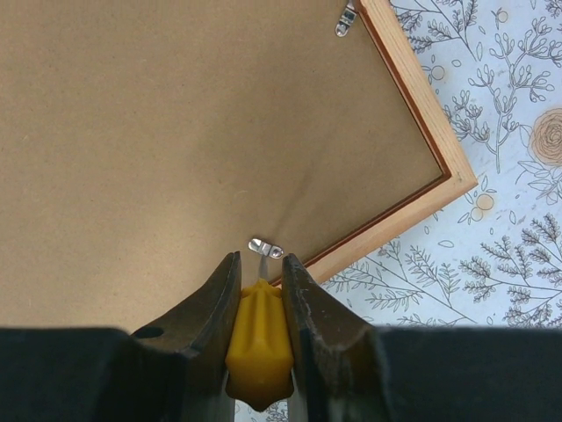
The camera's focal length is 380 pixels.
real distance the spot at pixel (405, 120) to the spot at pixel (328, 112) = 5.0 cm
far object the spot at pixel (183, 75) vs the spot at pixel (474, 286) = The spot at pixel (474, 286)
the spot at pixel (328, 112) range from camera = 23.7 cm
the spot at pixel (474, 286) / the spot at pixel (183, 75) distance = 24.4 cm
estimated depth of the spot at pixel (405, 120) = 24.4 cm
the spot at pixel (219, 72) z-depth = 22.8 cm
